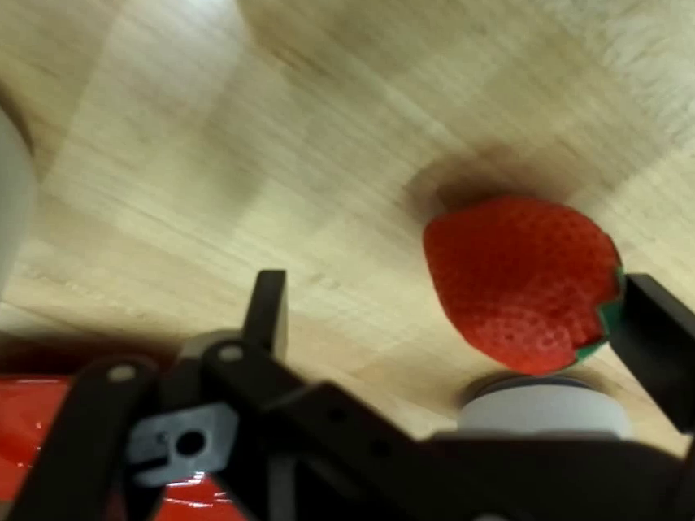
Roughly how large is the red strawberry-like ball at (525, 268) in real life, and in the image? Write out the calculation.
Physical span ≈ 4.5 cm
Endpoints: (499, 195), (561, 370)
Apparent span = √((561 − 499)² + (370 − 195)²) = 186 px
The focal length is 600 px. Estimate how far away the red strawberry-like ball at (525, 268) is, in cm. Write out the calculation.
Depth = focal length × physical span ÷ apparent span = 600 × 4.5 ÷ 186 = 14.5 cm
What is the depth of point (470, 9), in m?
0.118
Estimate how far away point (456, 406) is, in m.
0.274
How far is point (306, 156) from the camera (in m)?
0.153
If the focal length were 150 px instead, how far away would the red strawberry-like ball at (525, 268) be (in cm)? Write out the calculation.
Depth = focal length × physical span ÷ apparent span = 150 × 4.5 ÷ 186 = 3.6 cm
